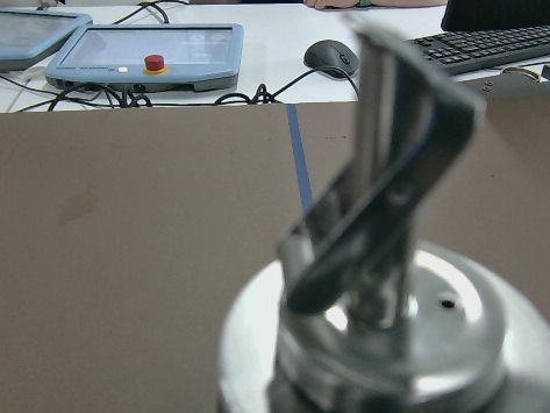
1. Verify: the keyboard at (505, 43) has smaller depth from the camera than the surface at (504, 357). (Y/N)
N
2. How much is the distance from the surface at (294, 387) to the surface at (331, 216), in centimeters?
approximately 5.1 cm
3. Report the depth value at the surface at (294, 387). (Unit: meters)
approximately 0.158 m
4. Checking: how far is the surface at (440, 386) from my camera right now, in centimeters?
approximately 14.1 cm
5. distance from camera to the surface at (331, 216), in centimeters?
approximately 15.5 cm
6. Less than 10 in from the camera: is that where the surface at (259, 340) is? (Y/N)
Y
